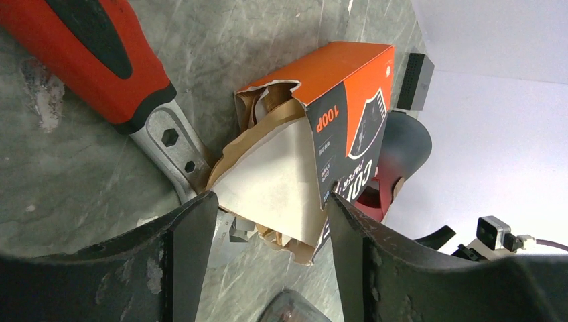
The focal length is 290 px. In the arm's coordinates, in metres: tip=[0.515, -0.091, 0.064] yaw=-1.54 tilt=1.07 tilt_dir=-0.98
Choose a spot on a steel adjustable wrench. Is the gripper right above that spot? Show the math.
Steel adjustable wrench: pixel (82, 35)
Spot straight below the gripper: (249, 189)
Offset right in the image ~ -0.060 m
Offset up in the image ~ 0.076 m
Image right, in the arm's axes = (cos(yaw), sin(yaw)) = (cos(-1.54), sin(-1.54)) = (0.031, -1.000)
Image up, in the arm's axes = (-sin(yaw), cos(yaw)) = (1.000, 0.031)
Move = offset right * image right + offset up * image up = -0.060 * (0.031, -1.000) + 0.076 * (1.000, 0.031) = (0.074, 0.062) m
Target = tip + move = (0.515, -0.091) + (0.074, 0.062) = (0.589, -0.029) m
Length of the move = sqrt(0.074**2 + 0.062**2) = 0.097 m
Lined up (within 0.02 m)? 0.097 >= 0.02, so no
